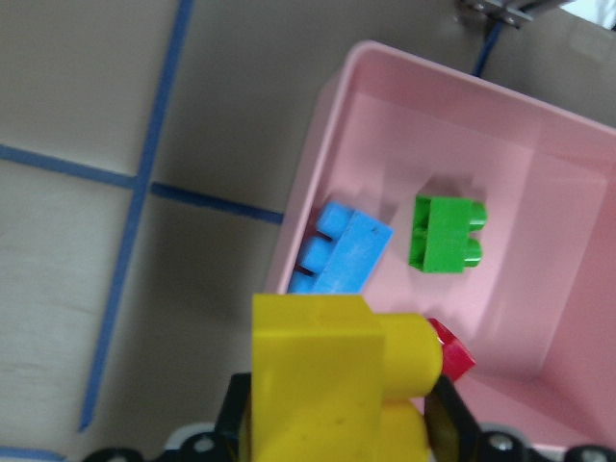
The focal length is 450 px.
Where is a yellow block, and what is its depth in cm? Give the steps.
Position in the image: (318, 344)
Endpoints: (252, 378), (382, 379)
Apparent span = √((382 − 252)² + (379 − 378)²) = 130 px
True span ≈ 3.7 cm
Depth = focal length × true span / apparent span = 450 × 3.7 / 130 = 12.8 cm
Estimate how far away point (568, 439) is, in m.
0.37
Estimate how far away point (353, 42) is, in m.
0.36
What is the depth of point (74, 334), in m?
0.36
